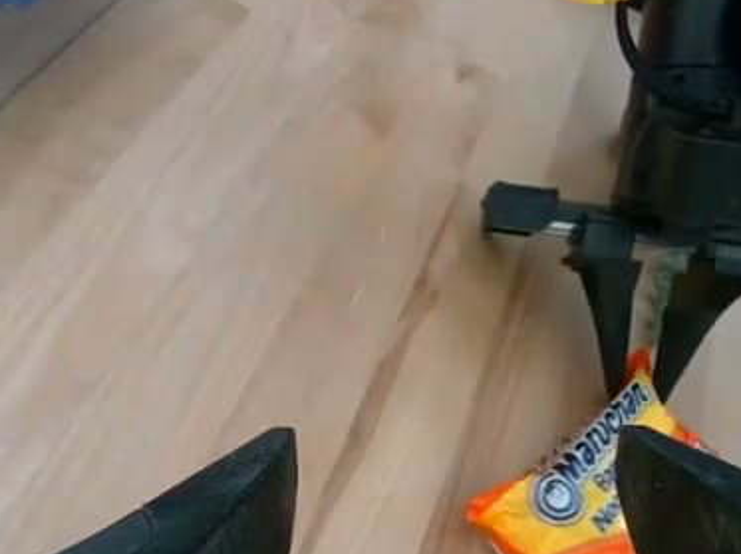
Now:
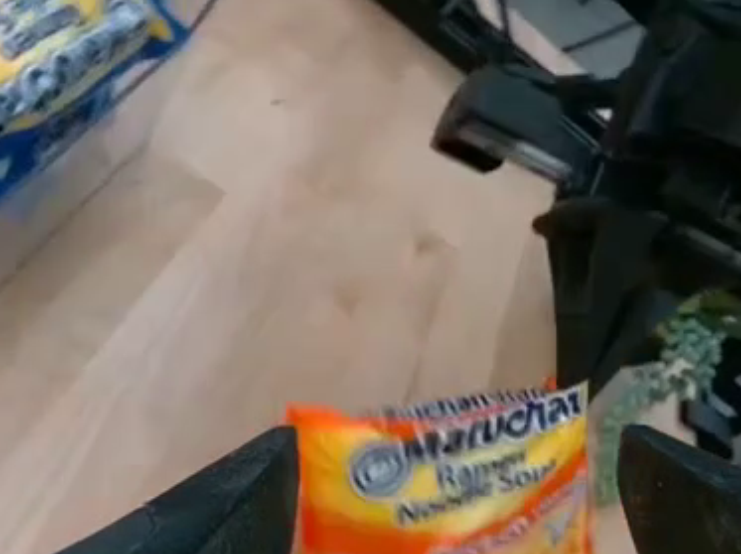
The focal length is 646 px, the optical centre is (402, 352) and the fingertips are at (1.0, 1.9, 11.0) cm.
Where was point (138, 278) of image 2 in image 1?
[160, 88]
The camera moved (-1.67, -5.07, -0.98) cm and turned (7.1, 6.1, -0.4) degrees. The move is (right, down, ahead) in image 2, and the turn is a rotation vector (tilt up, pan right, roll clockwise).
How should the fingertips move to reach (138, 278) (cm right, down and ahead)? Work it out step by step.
Match in image 1: (160, 88)
Lens distortion: small
With the camera's turn undone = (160, 88) rotated by (-7.1, -6.1, 0.4) degrees = (92, 166)
Shift in y = 166 - 278 = -112 px
Pixels from centre = 166 - 352 = -186 px
Depth = (focal length · move down - pixels from centre · move ahead) / shift = (646 · (-5.07) - (-186) · (-0.98)) / (-112) = (-3275.22 - 182.28) / (-112) = -3457.5 / (-112) = 30.9 cm
Right of the camera = (x - centre x) · depth / focal length = (138 - 402) · 30.9 / 646 = -12.6 cm
Down from the camera = (y - centre y) · depth / focal length = (278 - 352) · 30.9 / 646 = -3.5 cm
From the fingertips = (right, down, depth) - fingertips = (-12.6, -3.5, 30.9) - (1.0, 1.9, 11.0) = (-13.6, -5.4, 19.9) cm
Between the fingers? no
